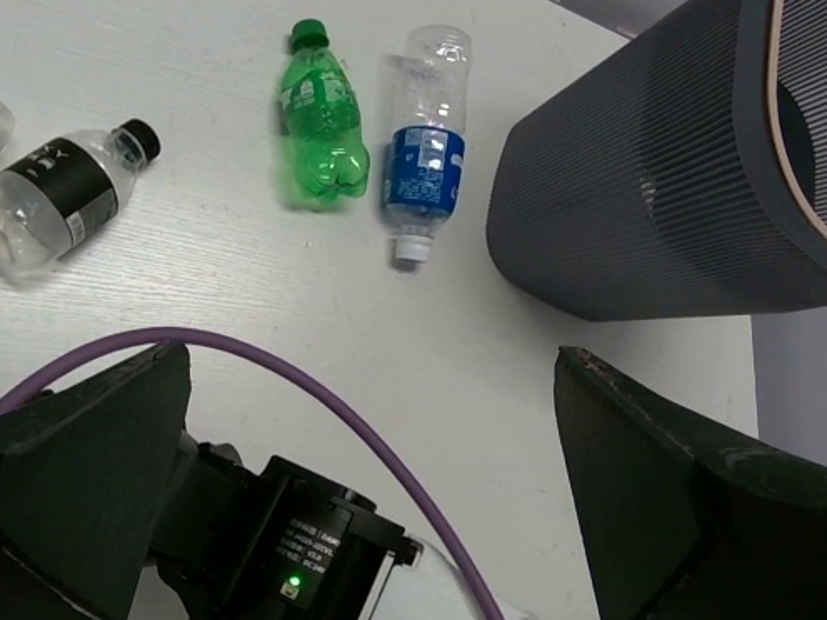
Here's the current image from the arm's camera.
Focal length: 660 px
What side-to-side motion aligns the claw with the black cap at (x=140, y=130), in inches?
Approximately 7.0 in left.

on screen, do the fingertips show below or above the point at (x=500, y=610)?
In the image, the fingertips are above the point at (x=500, y=610).

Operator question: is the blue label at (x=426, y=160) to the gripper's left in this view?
Nope.

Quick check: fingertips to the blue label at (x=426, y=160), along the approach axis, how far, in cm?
35.2 cm from the fingertips.

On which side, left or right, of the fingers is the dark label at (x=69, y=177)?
I'm going with left.

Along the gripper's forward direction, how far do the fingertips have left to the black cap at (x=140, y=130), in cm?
Something like 30.1 cm.

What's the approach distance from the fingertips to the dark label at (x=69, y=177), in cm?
Something like 23.1 cm.

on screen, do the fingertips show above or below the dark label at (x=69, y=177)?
The fingertips appear below the dark label at (x=69, y=177) in the picture.

